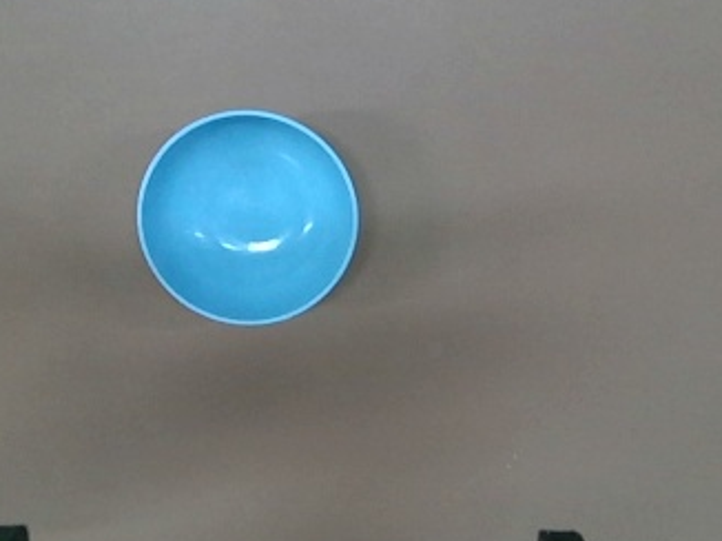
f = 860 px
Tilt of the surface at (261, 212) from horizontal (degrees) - 2°
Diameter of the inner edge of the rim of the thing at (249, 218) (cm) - 12.6 cm
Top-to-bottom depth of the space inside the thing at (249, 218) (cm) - 3.7 cm
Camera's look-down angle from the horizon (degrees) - 74°
